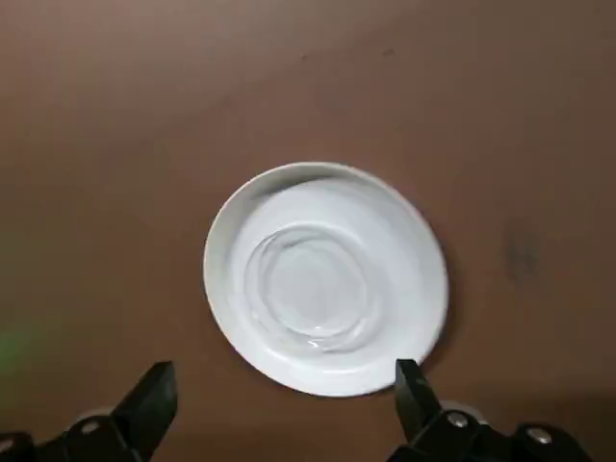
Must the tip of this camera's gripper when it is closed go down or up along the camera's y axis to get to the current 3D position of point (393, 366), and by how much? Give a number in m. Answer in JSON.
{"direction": "down", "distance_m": 0.044}

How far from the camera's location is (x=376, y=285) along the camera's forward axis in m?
0.272

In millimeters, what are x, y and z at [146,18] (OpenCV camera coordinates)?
(-122, -161, 278)

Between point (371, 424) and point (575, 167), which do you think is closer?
point (575, 167)

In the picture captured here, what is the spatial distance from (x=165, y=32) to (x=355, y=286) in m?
0.238

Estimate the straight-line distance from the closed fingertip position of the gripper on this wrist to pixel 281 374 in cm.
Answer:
15.9

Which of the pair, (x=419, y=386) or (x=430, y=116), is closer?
(x=419, y=386)

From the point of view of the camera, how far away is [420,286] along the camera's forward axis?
26.0 centimetres

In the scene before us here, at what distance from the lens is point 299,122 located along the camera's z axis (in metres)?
0.264

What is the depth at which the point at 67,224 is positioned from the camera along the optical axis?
0.352 metres

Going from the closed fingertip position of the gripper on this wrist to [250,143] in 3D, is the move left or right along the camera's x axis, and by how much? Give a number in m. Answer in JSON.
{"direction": "left", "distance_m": 0.035}

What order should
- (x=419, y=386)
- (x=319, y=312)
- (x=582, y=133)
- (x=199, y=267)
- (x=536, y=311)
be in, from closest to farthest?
(x=419, y=386) → (x=582, y=133) → (x=536, y=311) → (x=319, y=312) → (x=199, y=267)

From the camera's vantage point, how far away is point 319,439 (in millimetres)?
327

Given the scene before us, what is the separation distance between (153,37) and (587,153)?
30.7 cm

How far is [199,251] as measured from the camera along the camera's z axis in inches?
12.41

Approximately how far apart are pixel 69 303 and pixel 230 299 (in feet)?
0.637

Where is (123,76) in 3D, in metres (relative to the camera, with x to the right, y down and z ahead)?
(-0.149, -0.125, 0.296)

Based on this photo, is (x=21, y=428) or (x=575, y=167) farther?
(x=21, y=428)

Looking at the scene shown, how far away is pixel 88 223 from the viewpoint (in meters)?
0.344

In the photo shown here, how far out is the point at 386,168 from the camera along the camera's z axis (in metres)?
0.254

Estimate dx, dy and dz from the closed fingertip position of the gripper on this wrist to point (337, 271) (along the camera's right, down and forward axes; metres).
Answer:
(0.030, -0.025, 0.124)

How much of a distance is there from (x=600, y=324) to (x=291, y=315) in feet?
0.694

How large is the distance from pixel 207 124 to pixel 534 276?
10.06 inches

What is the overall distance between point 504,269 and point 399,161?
101 millimetres

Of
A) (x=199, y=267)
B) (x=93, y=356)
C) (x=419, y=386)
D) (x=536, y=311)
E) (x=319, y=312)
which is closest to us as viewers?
(x=419, y=386)

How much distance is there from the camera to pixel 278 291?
298mm

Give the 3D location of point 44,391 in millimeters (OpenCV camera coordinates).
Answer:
(-303, 182, 423)
